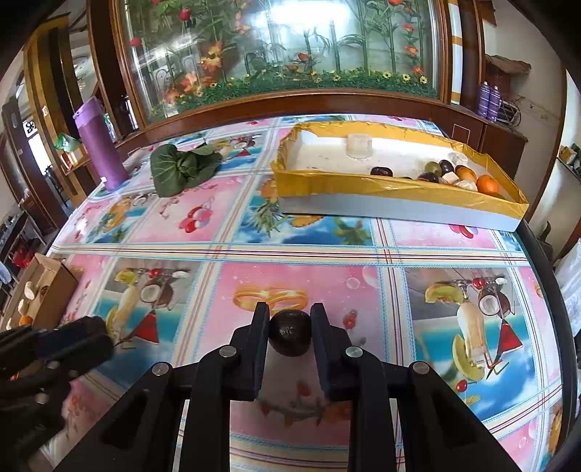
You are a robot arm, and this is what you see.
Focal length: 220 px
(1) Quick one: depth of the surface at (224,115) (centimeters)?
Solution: That's 100.5 centimeters.
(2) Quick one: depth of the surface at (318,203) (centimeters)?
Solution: That's 19.4 centimeters.
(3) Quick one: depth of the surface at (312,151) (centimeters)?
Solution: That's 30.0 centimeters.
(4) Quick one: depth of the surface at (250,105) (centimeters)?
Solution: That's 95.8 centimeters.
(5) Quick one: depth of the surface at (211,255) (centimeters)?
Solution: That's 19.1 centimeters.
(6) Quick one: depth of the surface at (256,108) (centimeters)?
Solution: That's 97.2 centimeters.
